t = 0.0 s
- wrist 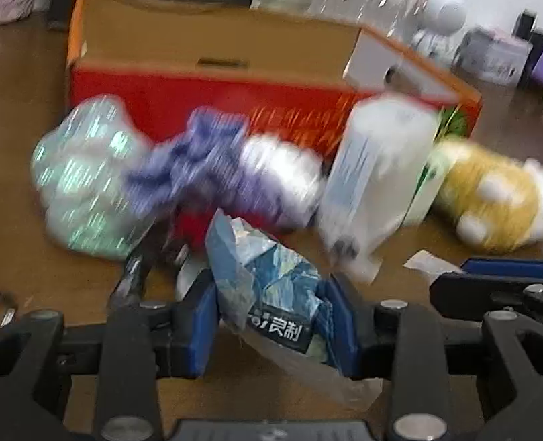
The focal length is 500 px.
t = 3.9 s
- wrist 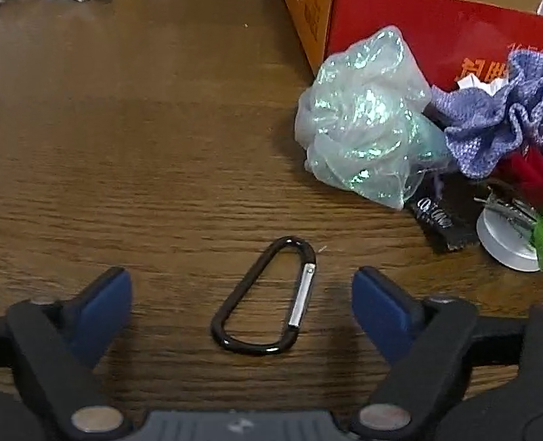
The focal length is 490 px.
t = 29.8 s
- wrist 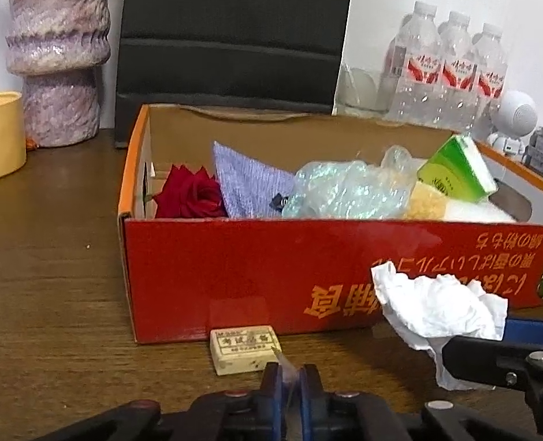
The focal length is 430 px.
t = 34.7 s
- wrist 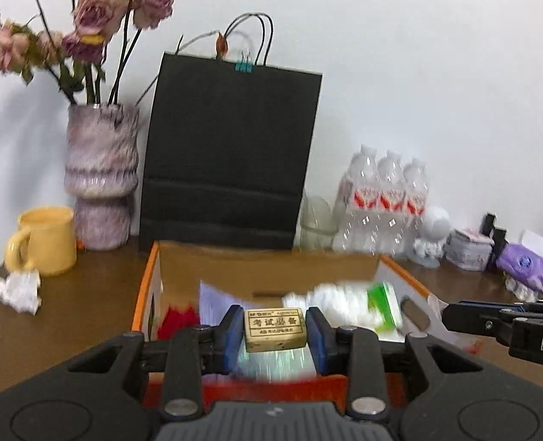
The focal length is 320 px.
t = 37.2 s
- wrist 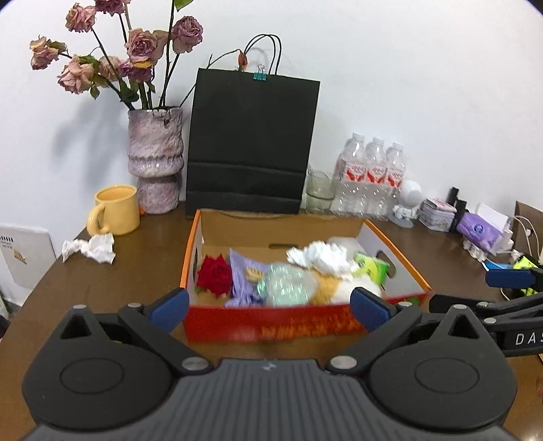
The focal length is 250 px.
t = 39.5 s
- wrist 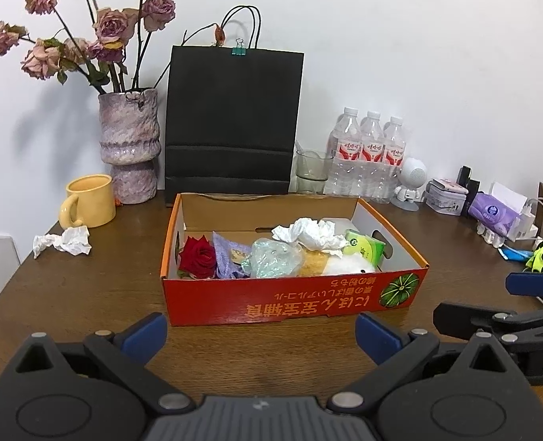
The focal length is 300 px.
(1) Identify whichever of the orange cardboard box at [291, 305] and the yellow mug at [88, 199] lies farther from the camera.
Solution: the yellow mug
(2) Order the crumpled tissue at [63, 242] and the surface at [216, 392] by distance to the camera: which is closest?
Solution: the surface at [216, 392]
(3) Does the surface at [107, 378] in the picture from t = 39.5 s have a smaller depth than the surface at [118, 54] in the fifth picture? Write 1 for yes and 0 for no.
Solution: 1
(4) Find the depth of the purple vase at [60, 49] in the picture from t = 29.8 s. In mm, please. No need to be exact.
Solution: approx. 419 millimeters
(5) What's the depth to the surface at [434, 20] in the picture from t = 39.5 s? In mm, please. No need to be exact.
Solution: approx. 573 millimeters
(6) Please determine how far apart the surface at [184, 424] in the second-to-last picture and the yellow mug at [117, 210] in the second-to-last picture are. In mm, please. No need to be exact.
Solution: approx. 493 millimeters
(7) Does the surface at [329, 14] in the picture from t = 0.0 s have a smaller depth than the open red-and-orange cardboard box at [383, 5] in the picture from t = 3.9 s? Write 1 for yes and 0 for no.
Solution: 0
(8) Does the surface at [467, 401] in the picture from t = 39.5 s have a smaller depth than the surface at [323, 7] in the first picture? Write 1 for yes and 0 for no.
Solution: 1
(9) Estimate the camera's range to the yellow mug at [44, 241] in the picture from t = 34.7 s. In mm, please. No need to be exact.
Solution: approx. 370 millimeters
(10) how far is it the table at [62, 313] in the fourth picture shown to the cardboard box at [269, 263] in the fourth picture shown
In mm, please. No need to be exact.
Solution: approx. 281 millimeters
